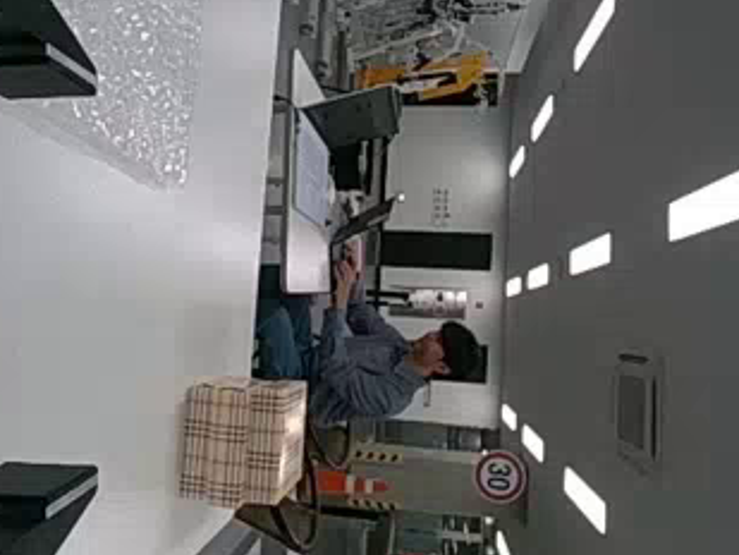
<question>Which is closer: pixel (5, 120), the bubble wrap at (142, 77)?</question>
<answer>pixel (5, 120)</answer>
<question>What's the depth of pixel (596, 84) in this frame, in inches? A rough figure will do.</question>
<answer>202</answer>
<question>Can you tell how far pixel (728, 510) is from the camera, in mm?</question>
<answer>2816</answer>
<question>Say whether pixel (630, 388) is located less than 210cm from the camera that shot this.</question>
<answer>no</answer>
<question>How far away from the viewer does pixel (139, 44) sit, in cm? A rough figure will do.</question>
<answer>32</answer>
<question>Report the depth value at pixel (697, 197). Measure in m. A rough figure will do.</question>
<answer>3.21</answer>
